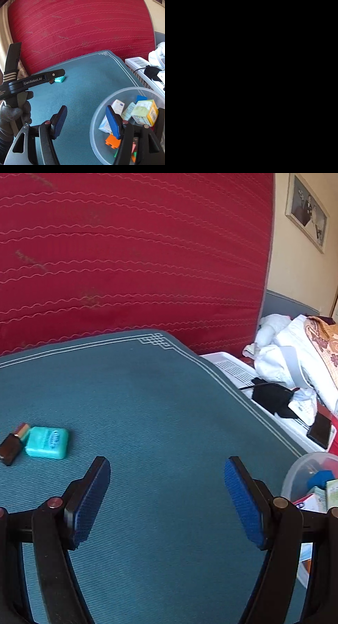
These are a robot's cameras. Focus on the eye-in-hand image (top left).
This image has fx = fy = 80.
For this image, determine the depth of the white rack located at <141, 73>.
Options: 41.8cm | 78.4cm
41.8cm
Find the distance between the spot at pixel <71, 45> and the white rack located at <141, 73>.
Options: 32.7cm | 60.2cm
60.2cm
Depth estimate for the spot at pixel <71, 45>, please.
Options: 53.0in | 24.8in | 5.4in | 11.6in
24.8in
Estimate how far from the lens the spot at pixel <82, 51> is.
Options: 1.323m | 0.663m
0.663m
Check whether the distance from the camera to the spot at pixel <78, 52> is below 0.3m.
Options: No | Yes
No
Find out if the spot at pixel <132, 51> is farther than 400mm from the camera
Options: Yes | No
Yes
